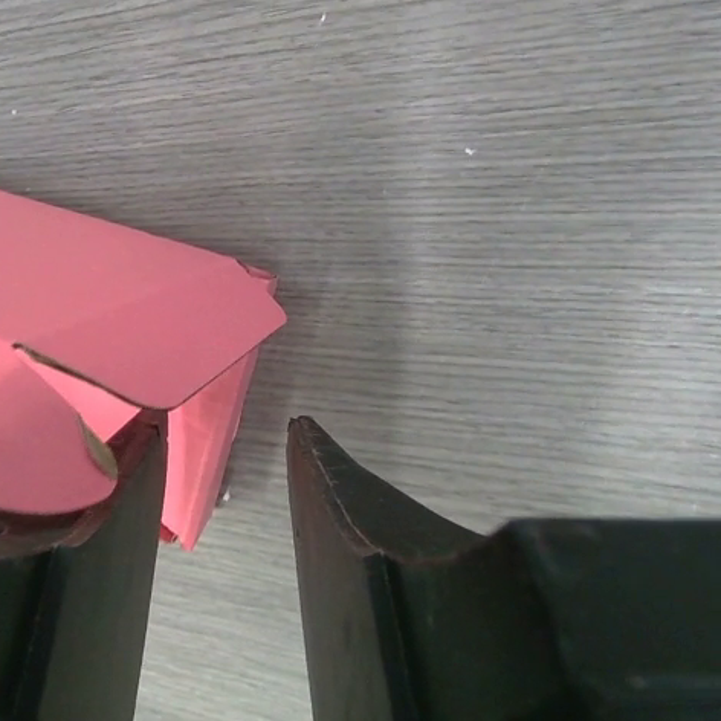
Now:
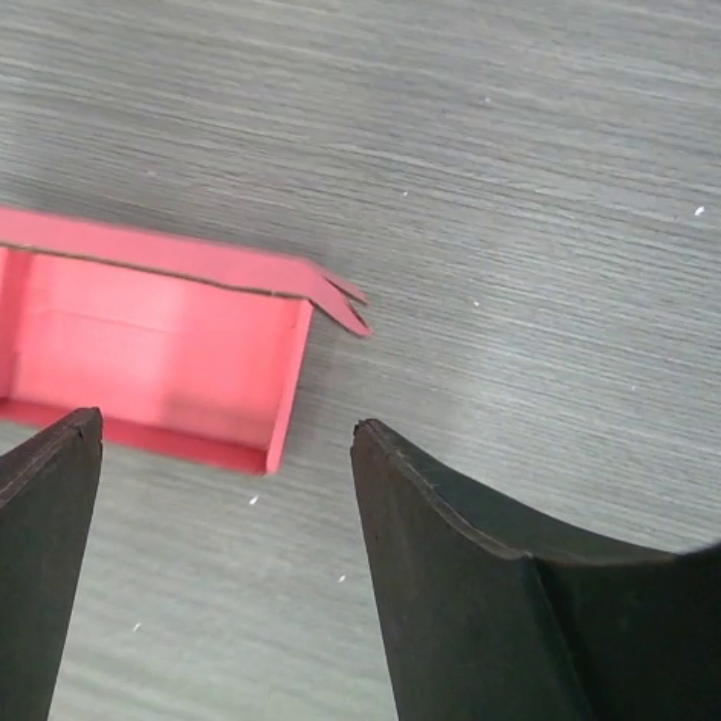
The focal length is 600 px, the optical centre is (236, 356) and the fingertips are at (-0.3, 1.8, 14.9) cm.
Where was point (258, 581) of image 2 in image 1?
[257, 598]
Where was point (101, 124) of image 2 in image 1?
out of view
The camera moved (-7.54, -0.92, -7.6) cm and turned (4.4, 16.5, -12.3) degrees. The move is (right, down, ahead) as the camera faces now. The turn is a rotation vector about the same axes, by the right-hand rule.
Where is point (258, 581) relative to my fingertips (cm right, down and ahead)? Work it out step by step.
Match in image 1: (257, 598)
Lens distortion: small
Without the rotation = (257, 598) rotated by (-4.4, -16.5, 12.3) degrees = (17, 645)
Shift in x = 17 − 258 = -241 px
Pixels from centre = 17 − 236 = -219 px
Depth = (focal length × move right − pixels from centre × move ahead) / shift = (600 × (-7.54) − (-219) × (-7.6)) / (-241) = (-4524 − 1664.4) / (-241) = -6188.4 / (-241) = 25.7 cm
Right of the camera = (x − centre x) × depth / focal length = (258 − 236) × 25.7 / 600 = 0.9 cm
Down from the camera = (y − centre y) × depth / focal length = (581 − 356) × 25.7 / 600 = 9.6 cm
From the fingertips = (right, down, depth) − fingertips = (0.9, 9.6, 25.7) − (-0.3, 1.8, 14.9) = (1.2, 7.8, 10.8) cm
Is that point where the fingertips would close? no
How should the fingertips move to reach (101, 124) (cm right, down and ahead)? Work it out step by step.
Match in image 1: out of view, so can't triangulate
Depth ≈ 25.7 cm
Right of the camera = (x − centre x) × depth / focal length = (101 − 236) × 25.7 / 600 = -5.8 cm
Down from the camera = (y − centre y) × depth / focal length = (124 − 356) × 25.7 / 600 = -9.9 cm
From the fingertips = (right, down, depth) − fingertips = (-5.8, -9.9, 25.7) − (-0.3, 1.8, 14.9) = (-5.5, -11.7, 10.8) cm
Is that point where the fingertips would close? no
